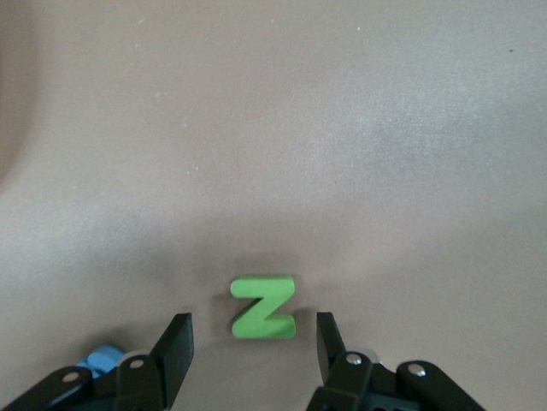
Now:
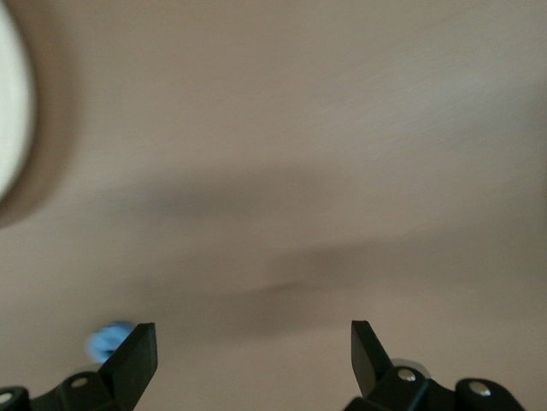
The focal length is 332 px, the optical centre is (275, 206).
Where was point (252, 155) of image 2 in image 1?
[268, 98]
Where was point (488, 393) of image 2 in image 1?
on the gripper
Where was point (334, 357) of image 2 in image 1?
[404, 358]
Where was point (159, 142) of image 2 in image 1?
[146, 95]
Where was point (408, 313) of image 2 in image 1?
[495, 284]
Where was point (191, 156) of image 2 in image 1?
[189, 108]
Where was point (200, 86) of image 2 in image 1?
[194, 20]
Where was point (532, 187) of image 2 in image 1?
out of view
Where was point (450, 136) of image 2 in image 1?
[514, 47]
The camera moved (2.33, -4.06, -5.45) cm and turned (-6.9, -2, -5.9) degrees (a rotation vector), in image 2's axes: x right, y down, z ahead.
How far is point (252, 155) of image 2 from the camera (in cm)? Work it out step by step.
Match in image 1: (268, 98)
Lens distortion: small
Corrected for the turn = (268, 98) rotated by (6.9, 2, 5.9) degrees = (293, 52)
Parallax in y = 52 - 155 = -103 px
Pixels from centre = 52 - 206 = -154 px
Depth = (focal length * move down - pixels from centre * move ahead) / parallax = (332 * (-4.06) - (-154) * (-5.45)) / (-103) = (-1347.92 - 839.3) / (-103) = -2187.22 / (-103) = 21.2 cm
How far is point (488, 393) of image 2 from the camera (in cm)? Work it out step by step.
Match in image 1: it moves with the camera, so can't triangulate
Estimated depth ≈ 9.1 cm
